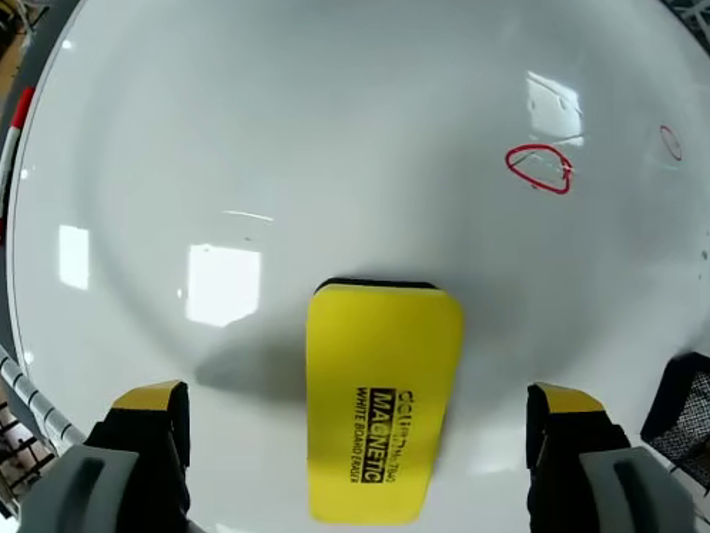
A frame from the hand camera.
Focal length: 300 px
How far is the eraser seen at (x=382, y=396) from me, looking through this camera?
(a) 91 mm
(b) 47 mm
a
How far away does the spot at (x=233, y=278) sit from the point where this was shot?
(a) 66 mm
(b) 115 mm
b
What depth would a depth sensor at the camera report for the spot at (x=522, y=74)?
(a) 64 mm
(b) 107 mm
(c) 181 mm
b
